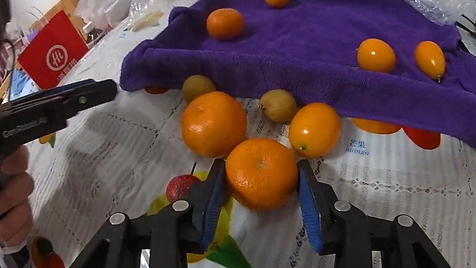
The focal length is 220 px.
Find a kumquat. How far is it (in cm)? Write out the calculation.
Pixel: (313, 129)
Endpoints: (314, 103), (314, 158)
Size in pixels = 158 - 103 = 55 px
True size ~ 3.3 cm
Depth = focal length * true size / size in pixels = 220 * 3.3 / 55 = 13.2 cm
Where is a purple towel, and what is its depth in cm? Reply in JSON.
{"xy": [309, 37], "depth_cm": 21.9}
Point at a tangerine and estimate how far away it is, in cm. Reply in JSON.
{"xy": [225, 23], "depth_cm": 21.3}
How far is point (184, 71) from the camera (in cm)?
17.6
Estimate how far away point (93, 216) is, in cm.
11.2
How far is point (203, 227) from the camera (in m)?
0.069
